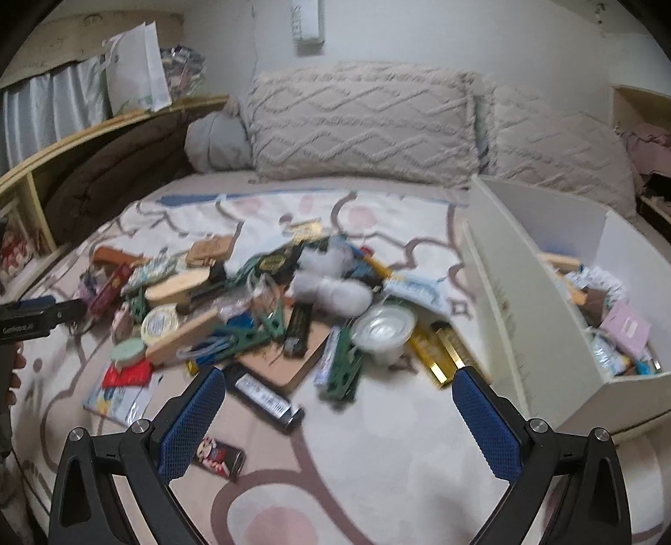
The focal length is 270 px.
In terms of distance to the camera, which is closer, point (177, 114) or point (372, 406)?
point (372, 406)

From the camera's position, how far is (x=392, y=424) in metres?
0.168

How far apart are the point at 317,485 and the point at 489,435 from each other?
12.3 cm

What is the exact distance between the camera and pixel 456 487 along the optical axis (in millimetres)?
120

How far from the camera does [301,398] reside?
0.192 m

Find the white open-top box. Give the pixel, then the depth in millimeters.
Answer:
[503, 296], 196 millimeters

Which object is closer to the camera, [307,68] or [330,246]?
[330,246]

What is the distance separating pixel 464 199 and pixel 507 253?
44.5 centimetres

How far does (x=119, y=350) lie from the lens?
210mm

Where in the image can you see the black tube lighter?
(268,401)

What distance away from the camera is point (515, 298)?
17.1cm

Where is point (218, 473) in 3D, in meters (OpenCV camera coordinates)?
(-0.080, 0.132, 0.130)

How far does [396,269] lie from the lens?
0.323m

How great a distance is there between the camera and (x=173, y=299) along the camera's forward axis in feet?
0.904

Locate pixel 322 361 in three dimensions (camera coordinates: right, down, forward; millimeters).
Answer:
(-10, 69, 200)

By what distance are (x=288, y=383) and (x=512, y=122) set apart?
0.820 meters

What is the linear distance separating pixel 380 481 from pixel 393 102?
77.1 cm

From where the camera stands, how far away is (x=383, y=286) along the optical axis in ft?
0.833
